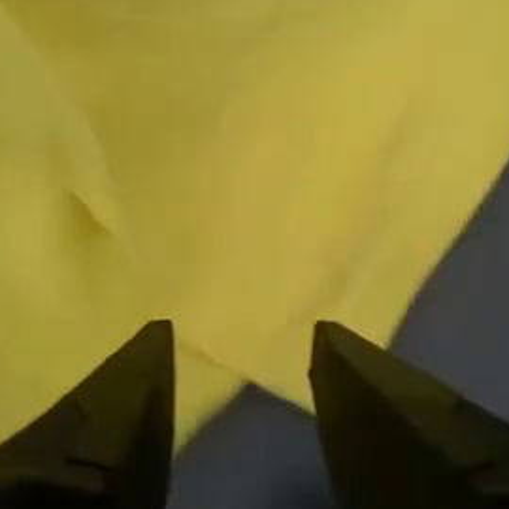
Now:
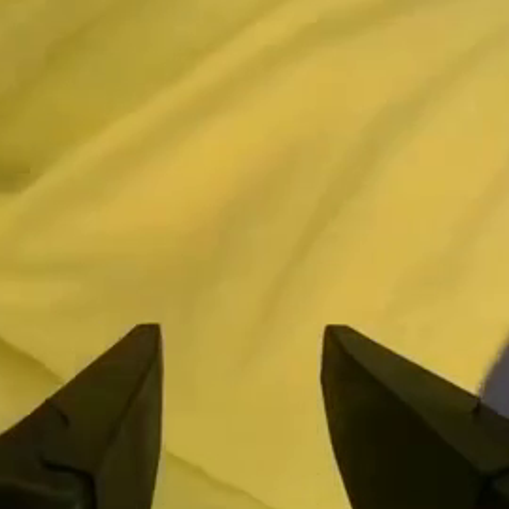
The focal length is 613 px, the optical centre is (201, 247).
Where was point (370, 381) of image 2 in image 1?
on the gripper
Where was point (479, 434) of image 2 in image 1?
on the gripper
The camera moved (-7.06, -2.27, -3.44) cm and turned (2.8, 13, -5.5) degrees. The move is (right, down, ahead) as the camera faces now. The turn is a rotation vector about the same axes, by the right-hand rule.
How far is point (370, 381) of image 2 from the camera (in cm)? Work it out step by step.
Match in image 1: it moves with the camera, so can't triangulate
Depth ≈ 8.3 cm
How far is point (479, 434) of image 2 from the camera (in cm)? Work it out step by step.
Match in image 1: it moves with the camera, so can't triangulate
Depth ≈ 6.7 cm
